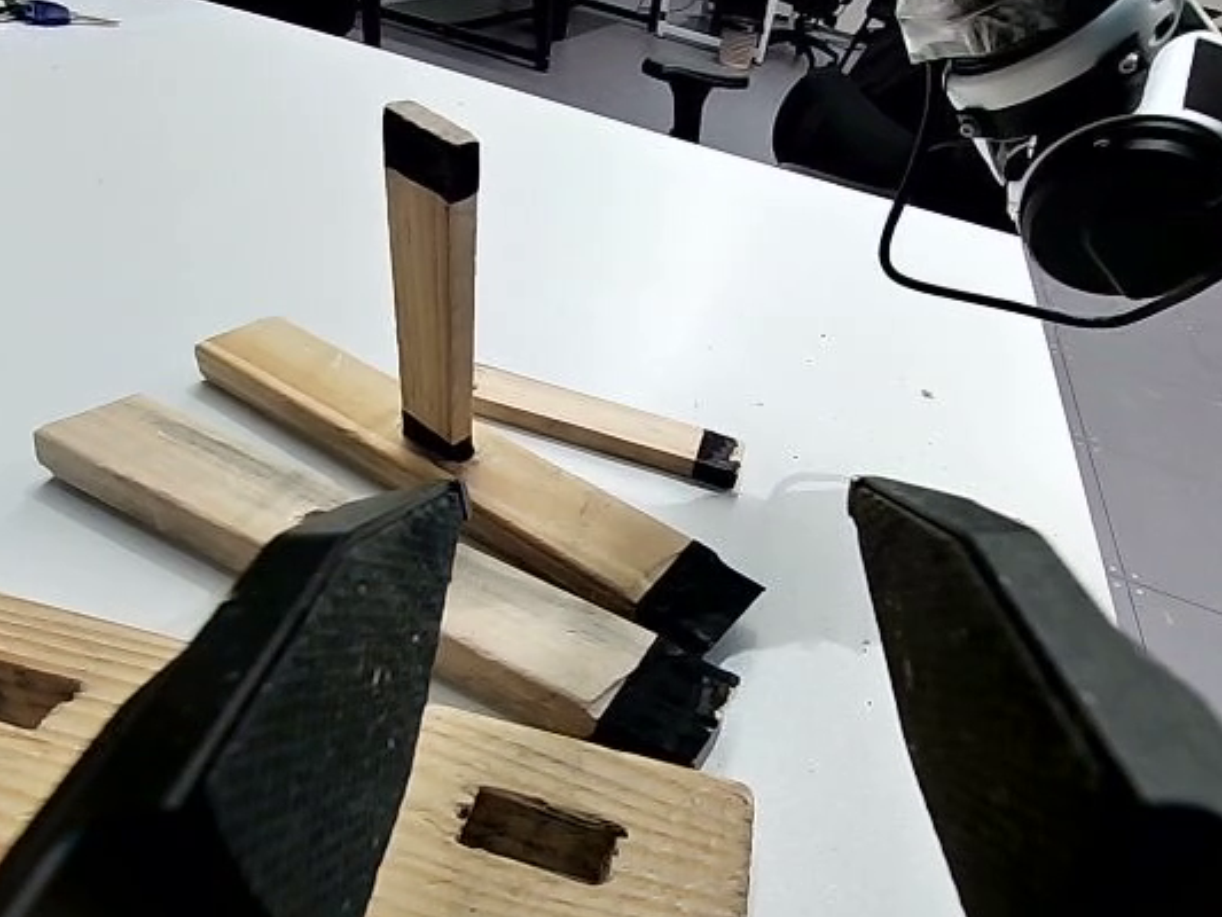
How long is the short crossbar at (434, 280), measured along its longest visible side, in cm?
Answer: 11.3 cm.
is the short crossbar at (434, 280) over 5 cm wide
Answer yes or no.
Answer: No.
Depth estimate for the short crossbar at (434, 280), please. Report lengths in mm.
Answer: 206 mm.
